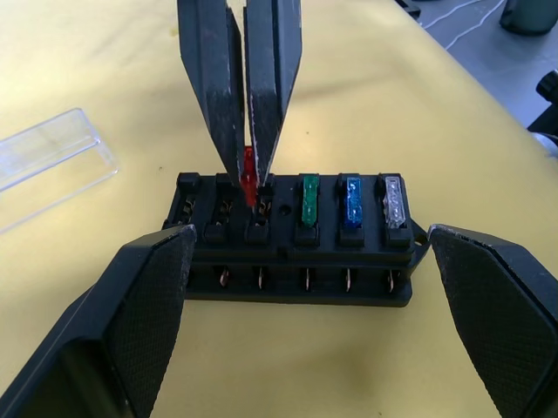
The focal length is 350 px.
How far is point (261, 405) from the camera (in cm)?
11.0
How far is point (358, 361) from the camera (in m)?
0.117
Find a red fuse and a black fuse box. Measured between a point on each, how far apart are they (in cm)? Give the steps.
Red fuse: pixel (248, 182), depth ≈ 10.6 cm
Black fuse box: pixel (258, 256), depth ≈ 11.8 cm
Gap in the image plane ≈ 2.4 cm
Depth gap = 11.8 − 10.6 = 1.2 cm
Total distance = √(gap in the image plane² + depth gap²) = √(2.4² + 1.2²) = 2.7 cm
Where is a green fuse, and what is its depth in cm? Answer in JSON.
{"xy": [310, 182], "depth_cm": 12.3}
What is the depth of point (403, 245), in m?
0.111
